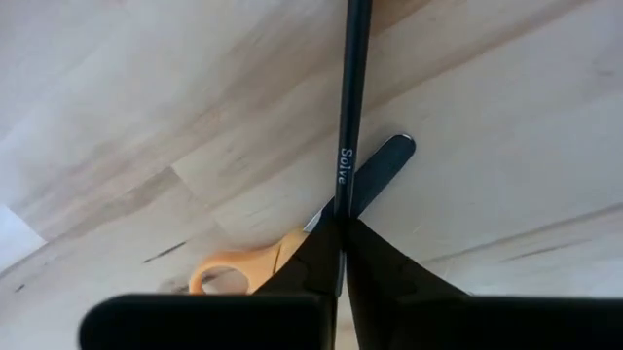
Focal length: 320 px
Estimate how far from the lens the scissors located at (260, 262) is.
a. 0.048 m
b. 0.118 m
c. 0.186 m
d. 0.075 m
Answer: b
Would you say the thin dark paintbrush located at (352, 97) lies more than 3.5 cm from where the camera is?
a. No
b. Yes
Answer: b
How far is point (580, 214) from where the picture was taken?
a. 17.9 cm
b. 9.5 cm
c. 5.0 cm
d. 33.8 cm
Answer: b
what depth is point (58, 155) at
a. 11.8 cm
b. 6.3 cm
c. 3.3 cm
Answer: a
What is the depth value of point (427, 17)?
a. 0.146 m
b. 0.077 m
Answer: b
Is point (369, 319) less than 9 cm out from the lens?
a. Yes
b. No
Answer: a
